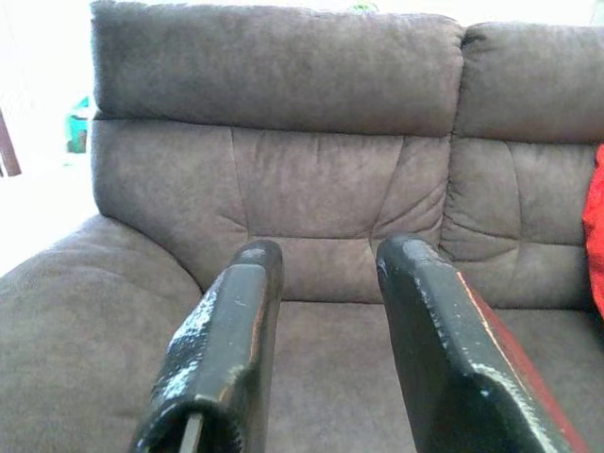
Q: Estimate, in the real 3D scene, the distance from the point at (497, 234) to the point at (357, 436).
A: 46.7cm
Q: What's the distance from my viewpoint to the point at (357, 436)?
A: 44.0cm
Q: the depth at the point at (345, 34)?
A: 64.0cm
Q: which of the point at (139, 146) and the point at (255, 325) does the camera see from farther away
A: the point at (139, 146)
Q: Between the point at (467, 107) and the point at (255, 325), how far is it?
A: 73.6cm
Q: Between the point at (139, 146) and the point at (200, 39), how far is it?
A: 21.2cm
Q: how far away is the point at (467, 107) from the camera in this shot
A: 69.1cm
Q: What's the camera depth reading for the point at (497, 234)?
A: 71.3cm
